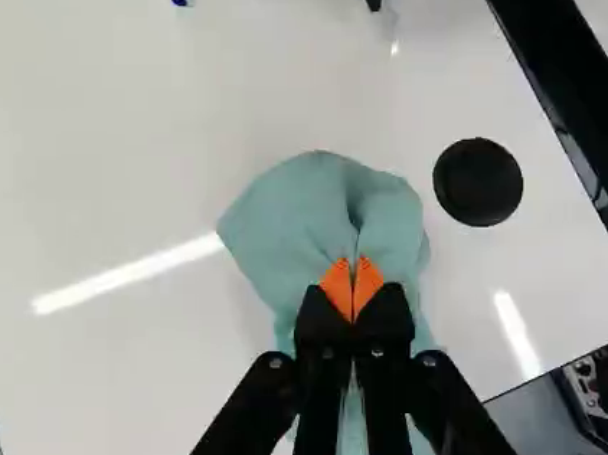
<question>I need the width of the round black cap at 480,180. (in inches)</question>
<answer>3.5 inches</answer>
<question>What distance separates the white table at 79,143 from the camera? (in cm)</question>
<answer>34.2 centimetres</answer>
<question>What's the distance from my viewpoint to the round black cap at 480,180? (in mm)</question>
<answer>337 millimetres</answer>
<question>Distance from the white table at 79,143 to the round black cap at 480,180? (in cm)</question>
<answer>40.0 centimetres</answer>
